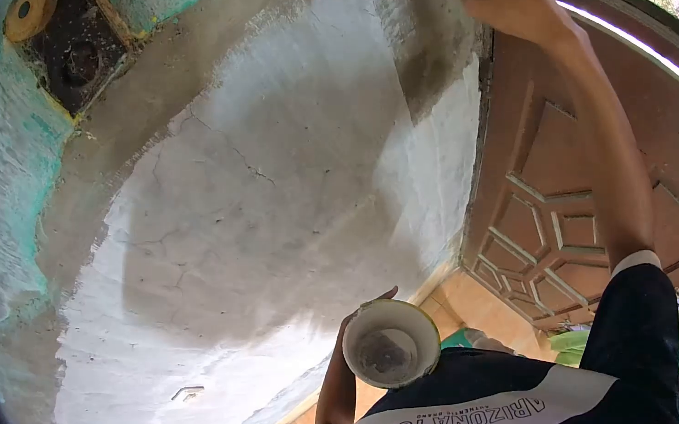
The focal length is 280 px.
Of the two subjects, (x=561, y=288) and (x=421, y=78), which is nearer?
(x=421, y=78)

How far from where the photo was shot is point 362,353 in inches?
23.48

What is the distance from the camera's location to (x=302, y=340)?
31.26 inches

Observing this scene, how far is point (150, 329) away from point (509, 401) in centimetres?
49.7

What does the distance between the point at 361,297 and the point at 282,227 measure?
0.549 m

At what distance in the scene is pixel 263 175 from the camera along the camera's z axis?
359mm

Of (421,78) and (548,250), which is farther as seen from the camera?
(548,250)

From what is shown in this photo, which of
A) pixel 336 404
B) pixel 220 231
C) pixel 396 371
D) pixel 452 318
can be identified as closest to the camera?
pixel 220 231

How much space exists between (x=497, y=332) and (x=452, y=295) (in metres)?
0.448

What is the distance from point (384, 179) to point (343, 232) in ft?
0.447

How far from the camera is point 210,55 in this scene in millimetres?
220

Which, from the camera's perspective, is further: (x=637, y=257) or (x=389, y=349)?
(x=389, y=349)

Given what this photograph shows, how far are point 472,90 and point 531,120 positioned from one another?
0.535 feet

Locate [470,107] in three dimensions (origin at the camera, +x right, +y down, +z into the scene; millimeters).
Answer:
(323, -261, 616)

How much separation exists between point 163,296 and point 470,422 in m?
0.415

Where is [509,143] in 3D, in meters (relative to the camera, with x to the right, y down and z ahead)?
(0.450, -0.182, 0.637)

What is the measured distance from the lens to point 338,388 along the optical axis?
1.511ft

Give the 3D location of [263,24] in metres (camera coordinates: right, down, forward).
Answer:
(-0.084, -0.186, 0.233)

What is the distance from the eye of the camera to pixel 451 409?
238 mm

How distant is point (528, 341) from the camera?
152.6 cm

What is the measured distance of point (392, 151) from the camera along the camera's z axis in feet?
1.712

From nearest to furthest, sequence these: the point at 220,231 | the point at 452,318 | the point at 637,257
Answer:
the point at 637,257
the point at 220,231
the point at 452,318

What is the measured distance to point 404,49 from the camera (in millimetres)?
369
